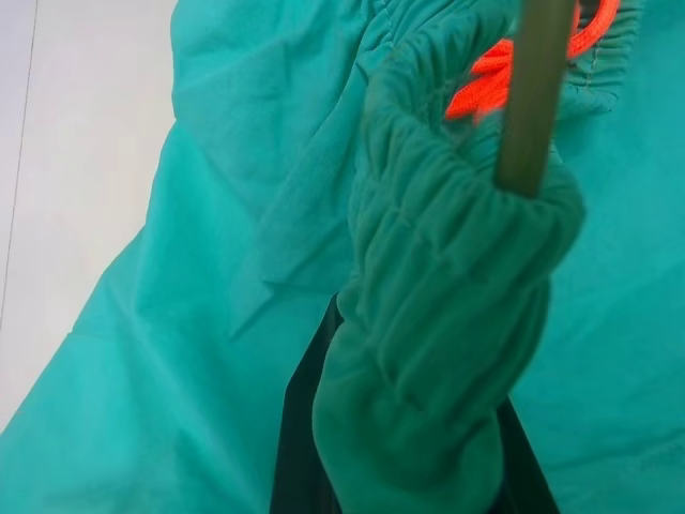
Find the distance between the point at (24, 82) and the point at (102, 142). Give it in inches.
4
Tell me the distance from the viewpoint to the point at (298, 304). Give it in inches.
5
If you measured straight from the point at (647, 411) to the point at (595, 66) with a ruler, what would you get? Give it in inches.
4
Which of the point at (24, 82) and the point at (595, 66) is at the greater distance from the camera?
point at (24, 82)
